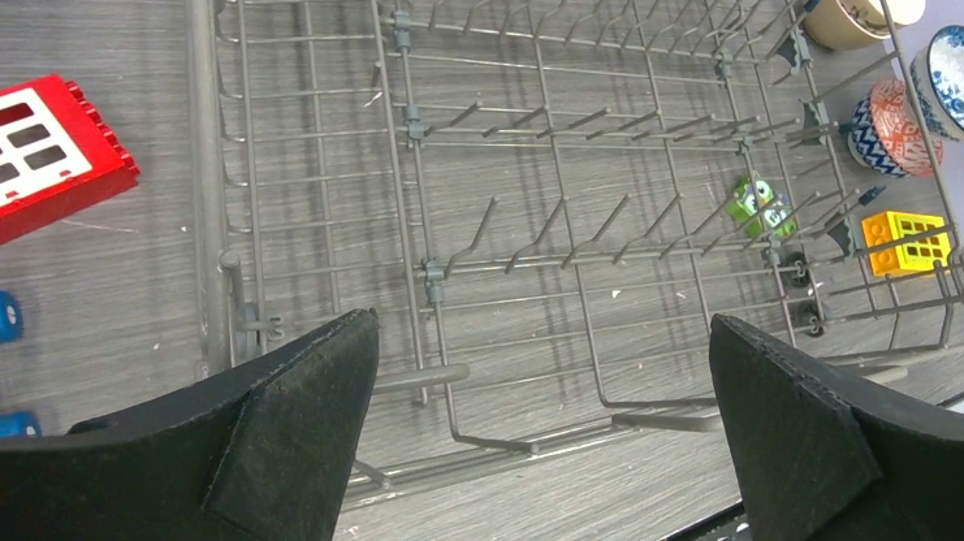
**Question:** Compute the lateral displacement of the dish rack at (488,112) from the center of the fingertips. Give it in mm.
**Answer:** left by 48 mm

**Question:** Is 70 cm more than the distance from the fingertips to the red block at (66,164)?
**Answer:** yes

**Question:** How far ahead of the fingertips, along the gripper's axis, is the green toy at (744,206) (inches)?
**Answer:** approx. 12 in

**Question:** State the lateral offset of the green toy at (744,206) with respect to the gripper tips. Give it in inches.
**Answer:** right by 7 in

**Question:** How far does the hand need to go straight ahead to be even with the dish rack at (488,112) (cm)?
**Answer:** approx. 30 cm

